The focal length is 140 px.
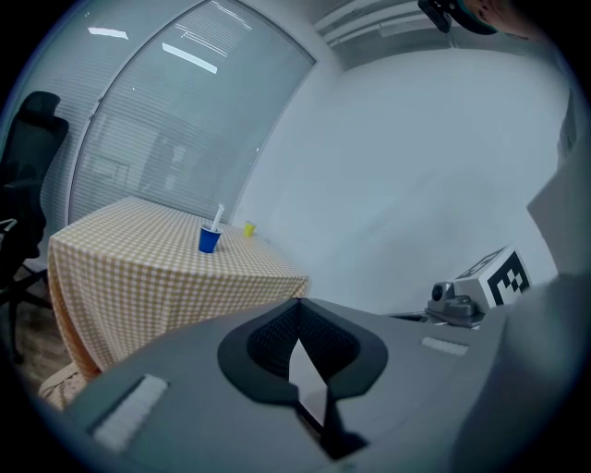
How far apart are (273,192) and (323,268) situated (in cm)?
65.4

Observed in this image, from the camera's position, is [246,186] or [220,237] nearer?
[220,237]

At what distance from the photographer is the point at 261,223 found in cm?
101.2

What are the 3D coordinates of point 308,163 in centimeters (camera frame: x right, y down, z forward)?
(7.8, -44.8, 82.8)

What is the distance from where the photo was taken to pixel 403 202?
1.451 feet

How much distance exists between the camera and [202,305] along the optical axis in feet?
1.026

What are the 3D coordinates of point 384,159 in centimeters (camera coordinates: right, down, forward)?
(37.3, -31.9, 49.2)

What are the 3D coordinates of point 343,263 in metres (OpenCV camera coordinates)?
(0.199, 0.126, 0.573)

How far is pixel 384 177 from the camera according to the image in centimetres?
49.3

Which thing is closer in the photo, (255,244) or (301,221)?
(255,244)

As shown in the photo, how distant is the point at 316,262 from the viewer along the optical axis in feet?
2.181

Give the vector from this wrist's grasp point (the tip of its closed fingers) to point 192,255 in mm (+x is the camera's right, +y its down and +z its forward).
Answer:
(-297, 5, 223)

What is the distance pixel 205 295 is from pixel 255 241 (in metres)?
0.465

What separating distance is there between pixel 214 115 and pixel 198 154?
255mm

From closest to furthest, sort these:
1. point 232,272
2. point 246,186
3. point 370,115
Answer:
point 232,272 → point 370,115 → point 246,186

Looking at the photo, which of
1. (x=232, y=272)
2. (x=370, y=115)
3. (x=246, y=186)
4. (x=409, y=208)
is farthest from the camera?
(x=246, y=186)

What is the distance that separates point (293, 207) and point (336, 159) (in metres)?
0.384

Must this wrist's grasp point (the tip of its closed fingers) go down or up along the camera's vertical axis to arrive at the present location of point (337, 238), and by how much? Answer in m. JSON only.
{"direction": "up", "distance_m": 0.034}

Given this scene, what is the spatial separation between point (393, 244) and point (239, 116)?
3.528 feet

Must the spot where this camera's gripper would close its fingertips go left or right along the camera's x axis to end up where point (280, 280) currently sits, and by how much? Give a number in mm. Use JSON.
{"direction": "left", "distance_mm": 65}

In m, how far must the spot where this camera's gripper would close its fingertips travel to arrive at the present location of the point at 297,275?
0.444

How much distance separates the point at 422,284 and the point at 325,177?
64.9 cm

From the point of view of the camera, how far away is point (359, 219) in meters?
0.551

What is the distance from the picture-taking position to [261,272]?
0.442m

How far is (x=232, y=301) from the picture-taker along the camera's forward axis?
37.3cm

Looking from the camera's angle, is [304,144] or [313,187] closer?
[313,187]

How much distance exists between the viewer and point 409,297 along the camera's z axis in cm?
38.7
